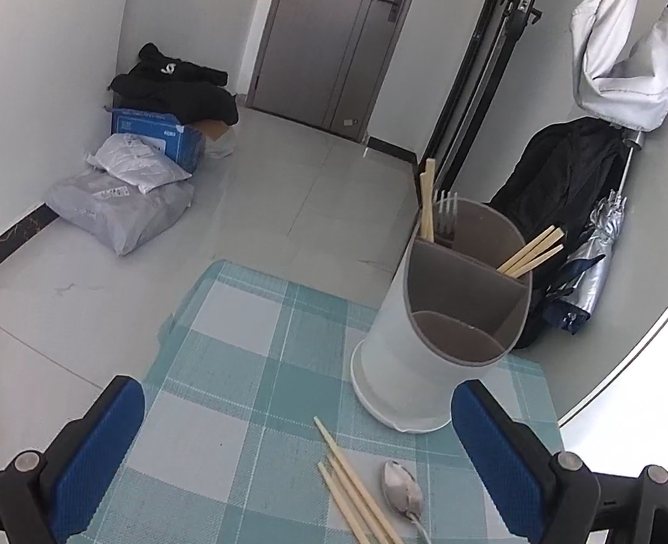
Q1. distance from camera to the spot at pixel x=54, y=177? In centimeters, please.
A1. approx. 88.0 centimeters

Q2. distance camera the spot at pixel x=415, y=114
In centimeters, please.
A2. approx. 232.0 centimeters

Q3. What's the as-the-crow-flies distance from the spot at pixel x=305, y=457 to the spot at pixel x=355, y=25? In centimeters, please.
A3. approx. 248.6 centimeters

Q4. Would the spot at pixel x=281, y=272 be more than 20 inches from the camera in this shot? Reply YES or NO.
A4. YES

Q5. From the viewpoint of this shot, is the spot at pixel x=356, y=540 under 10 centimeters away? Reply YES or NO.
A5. NO

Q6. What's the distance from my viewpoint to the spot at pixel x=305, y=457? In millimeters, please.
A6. approx. 263 millimeters

